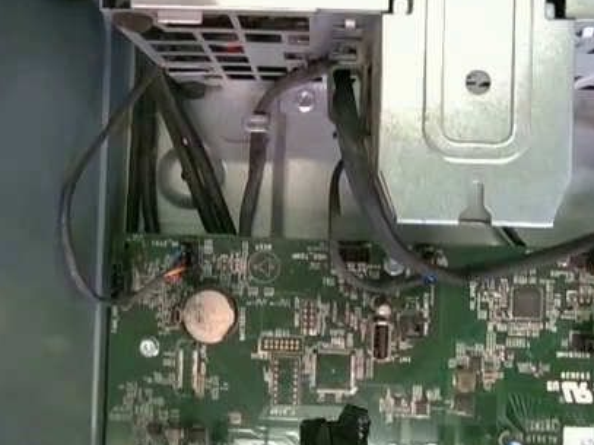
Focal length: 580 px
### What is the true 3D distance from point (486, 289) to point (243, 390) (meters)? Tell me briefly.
Going straight from point (486, 289) to point (243, 390) covers 0.103 meters.

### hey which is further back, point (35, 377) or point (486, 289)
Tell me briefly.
Of point (35, 377) and point (486, 289), the more distant from the viewpoint is point (486, 289).

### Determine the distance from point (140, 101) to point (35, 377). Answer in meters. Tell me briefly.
As the crow flies, point (140, 101) to point (35, 377) is 0.118 meters.

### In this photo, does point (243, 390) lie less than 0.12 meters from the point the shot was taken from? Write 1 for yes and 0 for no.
0

